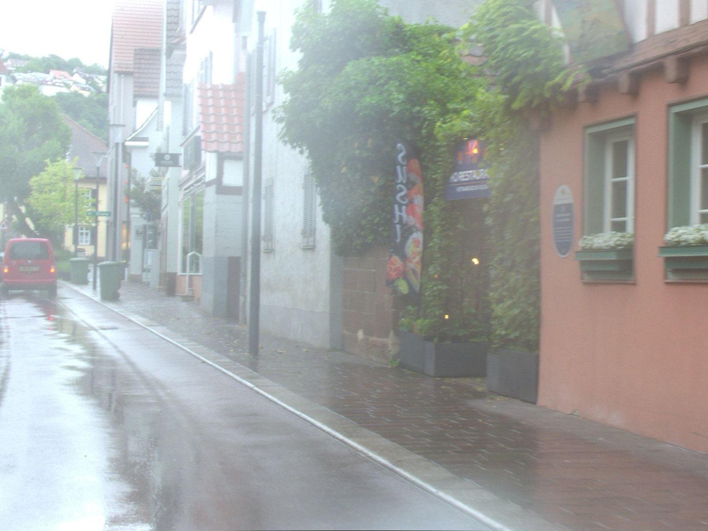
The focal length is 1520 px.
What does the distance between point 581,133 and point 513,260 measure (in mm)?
2214

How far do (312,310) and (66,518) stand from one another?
1496 cm

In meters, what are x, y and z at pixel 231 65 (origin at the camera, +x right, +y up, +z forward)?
(-2.88, 4.69, 35.68)

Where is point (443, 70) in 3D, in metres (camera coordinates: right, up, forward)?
(1.05, 2.28, 17.81)

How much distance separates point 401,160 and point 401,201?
489mm

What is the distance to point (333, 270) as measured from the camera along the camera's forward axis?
21835 millimetres

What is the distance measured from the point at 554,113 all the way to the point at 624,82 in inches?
60.2

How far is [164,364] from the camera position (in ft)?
63.5

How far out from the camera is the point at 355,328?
20.8 meters

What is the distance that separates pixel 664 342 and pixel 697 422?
778 mm

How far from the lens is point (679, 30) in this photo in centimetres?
1107

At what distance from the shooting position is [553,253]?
45.3 feet

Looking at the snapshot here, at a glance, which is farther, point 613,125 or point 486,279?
point 486,279

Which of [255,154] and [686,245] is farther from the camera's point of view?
[255,154]

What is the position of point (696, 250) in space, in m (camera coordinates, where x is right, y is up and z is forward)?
(2.44, 0.11, 10.83)

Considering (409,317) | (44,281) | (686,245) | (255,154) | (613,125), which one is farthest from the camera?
(44,281)

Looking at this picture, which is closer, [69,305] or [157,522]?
[157,522]

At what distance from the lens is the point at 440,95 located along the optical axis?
17747 millimetres

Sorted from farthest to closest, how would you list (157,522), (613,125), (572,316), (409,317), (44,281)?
1. (44,281)
2. (409,317)
3. (572,316)
4. (613,125)
5. (157,522)

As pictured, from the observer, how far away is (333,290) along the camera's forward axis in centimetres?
2185

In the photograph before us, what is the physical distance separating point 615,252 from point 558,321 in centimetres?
166

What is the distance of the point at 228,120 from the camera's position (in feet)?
111

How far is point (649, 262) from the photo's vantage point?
11.8 metres
